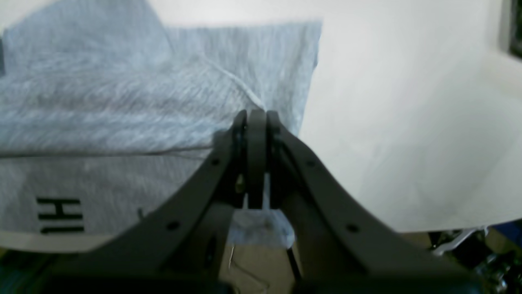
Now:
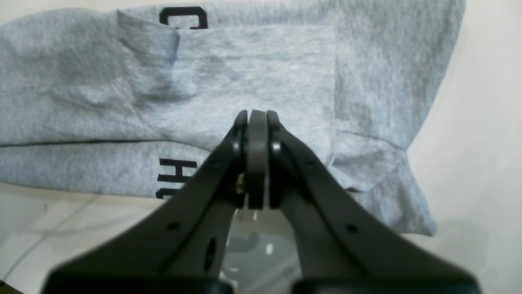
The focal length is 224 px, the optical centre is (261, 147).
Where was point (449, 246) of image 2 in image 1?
[351, 140]
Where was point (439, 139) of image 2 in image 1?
[345, 35]
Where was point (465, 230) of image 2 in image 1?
[365, 125]
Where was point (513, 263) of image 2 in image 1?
[403, 149]
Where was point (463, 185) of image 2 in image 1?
[364, 82]
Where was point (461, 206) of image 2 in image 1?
[363, 103]
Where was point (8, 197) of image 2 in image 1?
out of view
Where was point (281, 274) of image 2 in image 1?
hidden
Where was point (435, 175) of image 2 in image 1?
[340, 74]
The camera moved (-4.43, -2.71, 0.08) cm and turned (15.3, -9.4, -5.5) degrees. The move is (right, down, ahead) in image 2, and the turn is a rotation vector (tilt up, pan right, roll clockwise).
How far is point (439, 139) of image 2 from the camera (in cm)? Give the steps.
Same point in image 1: (345, 35)
Lens distortion: small
Corrected for the turn = (345, 35) rotated by (-15.3, 9.4, 5.5) degrees = (388, 107)
Parallax in x = 388 - 439 = -51 px
Pixels from centre = 388 - 261 = 127 px
Depth = (focal length * move right - pixels from centre * move ahead) / parallax = (224 * (-4.43) - 127 * 0.08) / (-51) = (-992.32 - 10.16) / (-51) = -1002.48 / (-51) = 19.7 cm
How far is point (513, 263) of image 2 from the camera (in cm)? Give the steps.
Same point in image 1: (403, 149)
Lens distortion: too large to triangulate
Estimated depth: about 18.8 cm
